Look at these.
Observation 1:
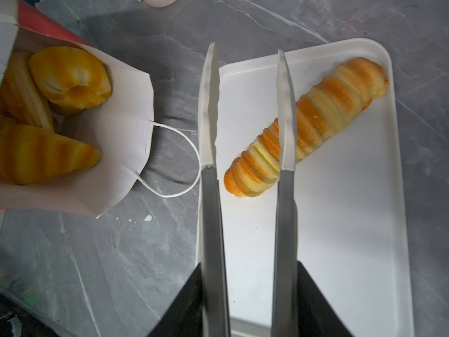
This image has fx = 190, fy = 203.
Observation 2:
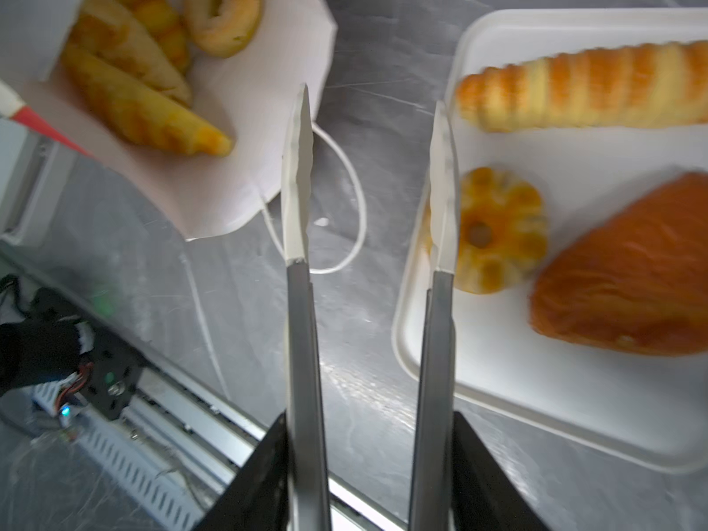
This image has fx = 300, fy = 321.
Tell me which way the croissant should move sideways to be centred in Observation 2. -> left
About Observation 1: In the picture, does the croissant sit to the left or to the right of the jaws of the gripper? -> left
